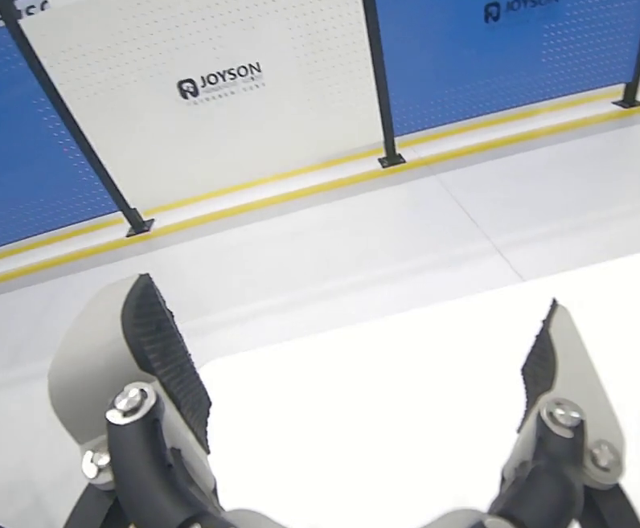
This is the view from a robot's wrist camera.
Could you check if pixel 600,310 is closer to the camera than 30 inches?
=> yes
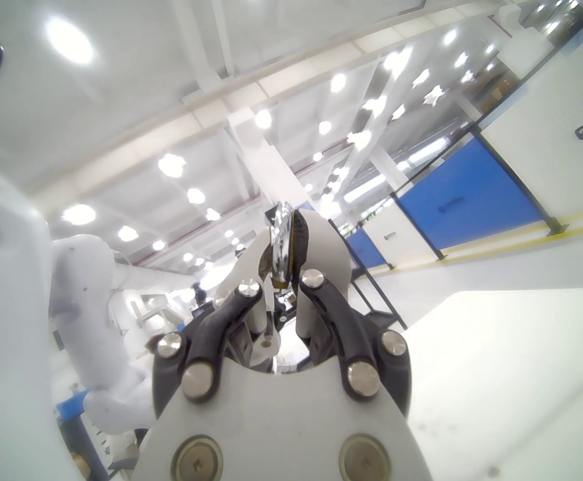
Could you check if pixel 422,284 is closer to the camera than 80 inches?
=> no
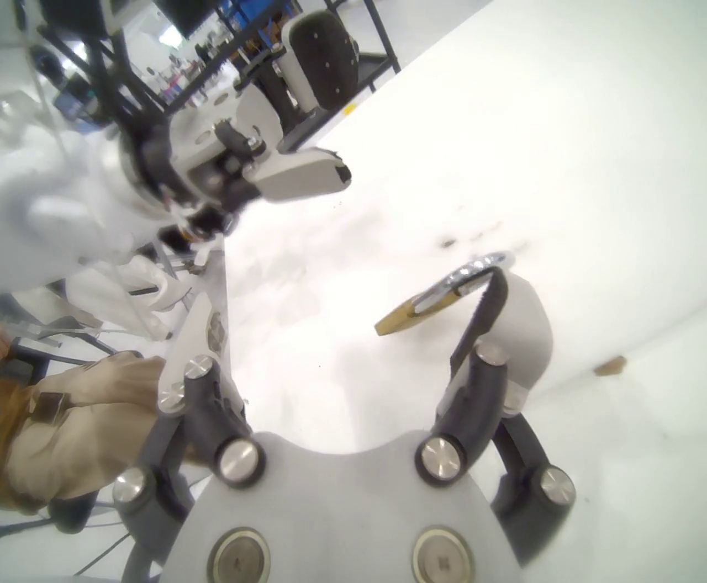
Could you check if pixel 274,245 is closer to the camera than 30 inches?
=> yes
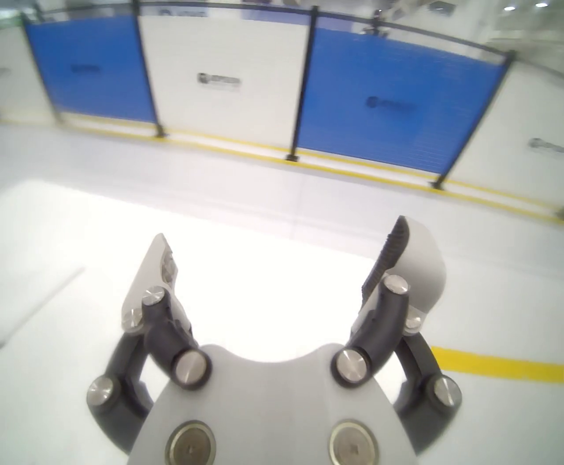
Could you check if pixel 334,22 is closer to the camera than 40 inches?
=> no
